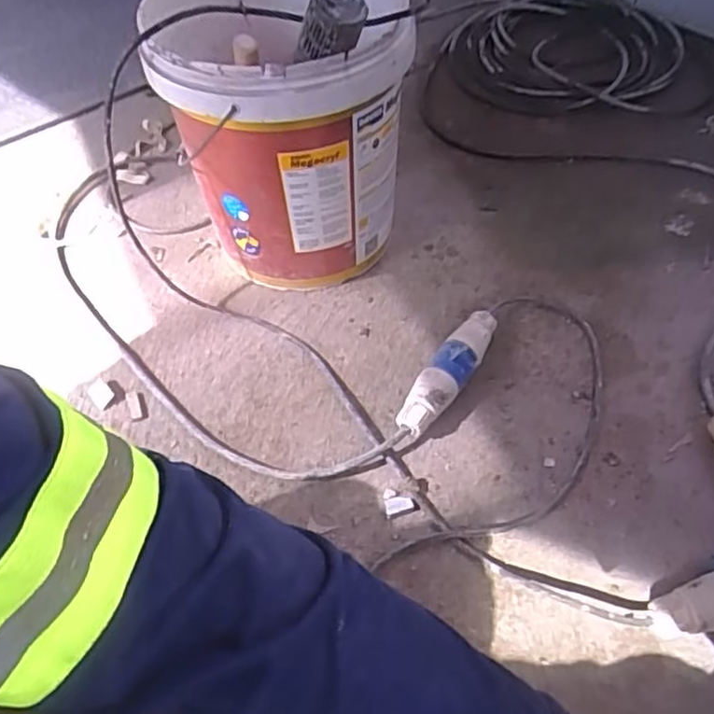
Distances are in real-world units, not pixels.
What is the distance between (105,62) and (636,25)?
1020 mm

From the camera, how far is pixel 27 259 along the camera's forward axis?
99.1 cm

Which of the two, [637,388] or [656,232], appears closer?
[637,388]

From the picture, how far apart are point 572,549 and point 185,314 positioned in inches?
22.37

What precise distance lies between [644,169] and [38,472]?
1063mm

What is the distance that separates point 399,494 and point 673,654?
298 mm

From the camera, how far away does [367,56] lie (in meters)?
0.685

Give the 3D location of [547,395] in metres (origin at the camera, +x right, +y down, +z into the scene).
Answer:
(0.227, 0.046, 0.776)

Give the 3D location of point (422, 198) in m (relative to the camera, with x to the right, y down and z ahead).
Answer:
(0.103, -0.249, 1.044)

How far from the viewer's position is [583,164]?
1056mm

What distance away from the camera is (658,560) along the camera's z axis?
2.078ft

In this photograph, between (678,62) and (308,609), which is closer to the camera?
(308,609)

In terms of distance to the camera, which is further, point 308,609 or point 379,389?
point 379,389

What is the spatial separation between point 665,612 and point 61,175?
3.472ft

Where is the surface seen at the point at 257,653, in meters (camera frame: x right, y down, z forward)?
(-0.038, 0.112, 0.244)

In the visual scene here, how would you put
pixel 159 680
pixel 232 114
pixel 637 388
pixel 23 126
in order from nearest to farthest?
1. pixel 159 680
2. pixel 232 114
3. pixel 637 388
4. pixel 23 126

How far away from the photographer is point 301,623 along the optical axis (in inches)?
9.80

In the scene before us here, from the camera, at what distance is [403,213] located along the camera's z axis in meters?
1.034

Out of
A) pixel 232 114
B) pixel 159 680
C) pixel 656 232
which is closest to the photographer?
pixel 159 680

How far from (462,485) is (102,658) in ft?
1.691

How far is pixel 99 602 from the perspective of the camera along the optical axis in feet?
0.702

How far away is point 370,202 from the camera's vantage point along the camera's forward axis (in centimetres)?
83.6

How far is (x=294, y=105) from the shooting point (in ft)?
2.242
